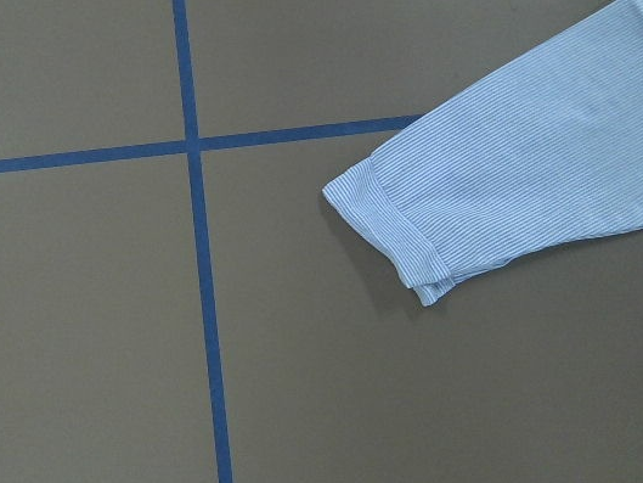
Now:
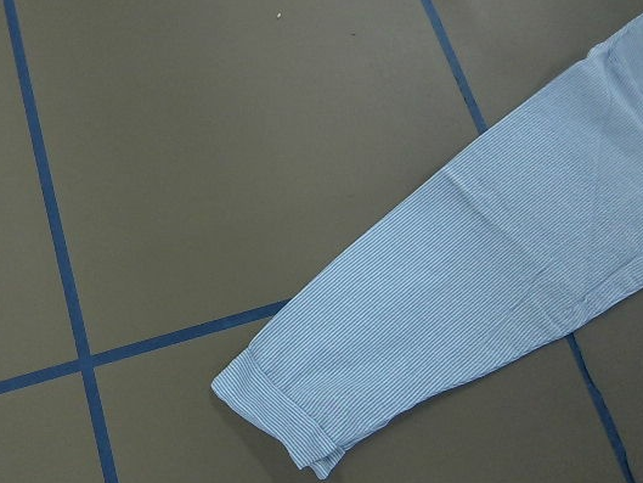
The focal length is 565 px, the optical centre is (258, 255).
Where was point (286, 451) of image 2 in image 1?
[394, 269]
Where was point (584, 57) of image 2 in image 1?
out of view
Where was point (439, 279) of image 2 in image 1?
[598, 119]
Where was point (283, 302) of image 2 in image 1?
[415, 116]
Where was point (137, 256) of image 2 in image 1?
[262, 39]
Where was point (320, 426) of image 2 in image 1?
[436, 250]
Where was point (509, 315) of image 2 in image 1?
out of view
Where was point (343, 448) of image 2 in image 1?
[454, 280]
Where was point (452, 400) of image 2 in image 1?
[585, 253]
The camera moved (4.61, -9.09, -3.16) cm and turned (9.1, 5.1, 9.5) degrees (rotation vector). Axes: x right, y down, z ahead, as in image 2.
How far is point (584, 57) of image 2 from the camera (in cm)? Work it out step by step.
Match in image 1: out of view, so can't triangulate
Depth: about 56.4 cm
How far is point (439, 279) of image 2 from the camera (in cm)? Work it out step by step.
Match in image 1: (598, 119)
Lens distortion: small
Without the rotation = (598, 119) rotated by (-9.1, -5.1, -9.5) degrees = (506, 169)
Shift in y = 169 - 279 = -110 px
Pixels from centre = 169 - 255 = -86 px
Depth = (focal length * move down - pixels from centre * move ahead) / shift = (565 * (-9.09) - (-86) * (-3.16)) / (-110) = (-5135.85 - 271.76) / (-110) = -5407.61 / (-110) = 49.2 cm
